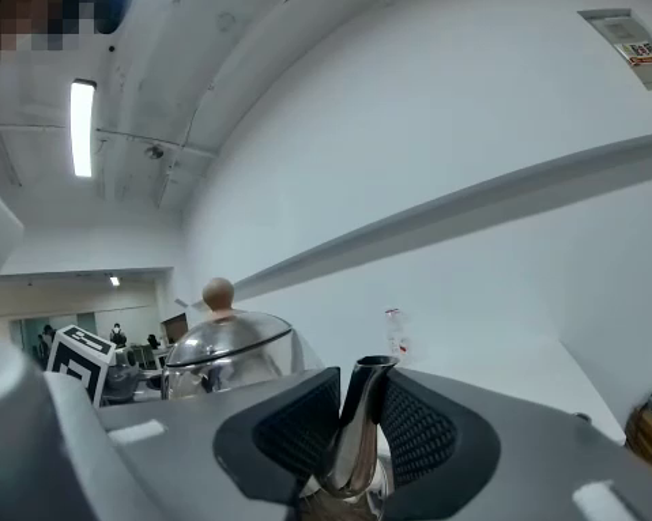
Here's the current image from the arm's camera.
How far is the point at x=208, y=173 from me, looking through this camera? Close to 243.0 centimetres.
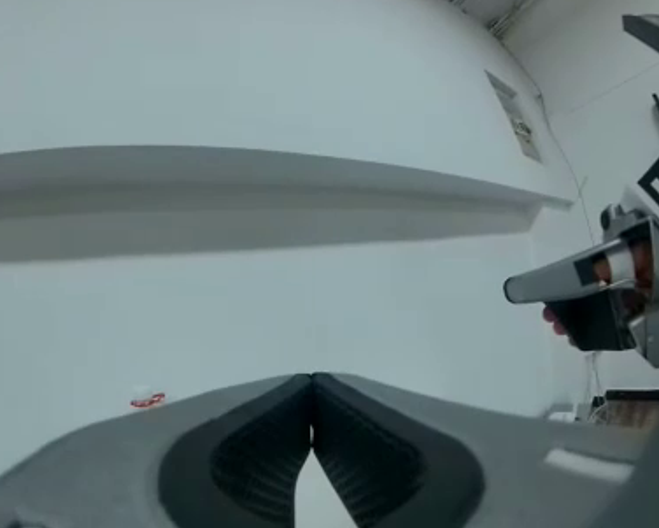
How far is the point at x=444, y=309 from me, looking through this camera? Close to 80.4 centimetres.
